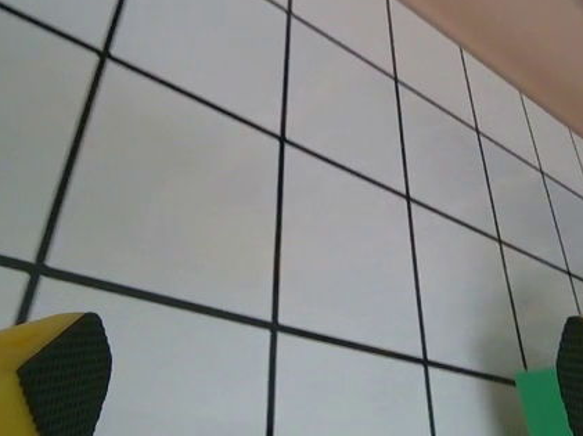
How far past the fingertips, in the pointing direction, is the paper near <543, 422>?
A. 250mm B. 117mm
B.
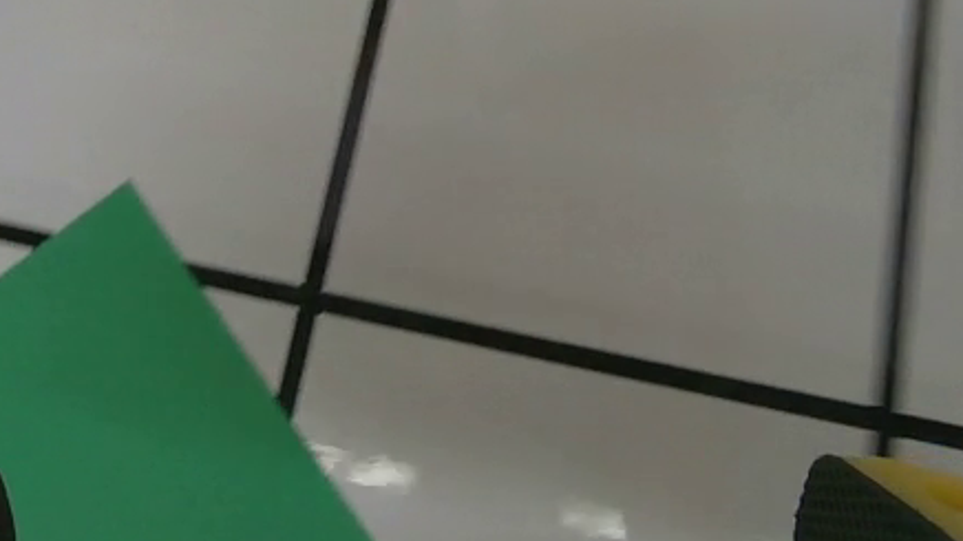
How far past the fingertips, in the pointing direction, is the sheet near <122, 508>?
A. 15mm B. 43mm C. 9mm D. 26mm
B.
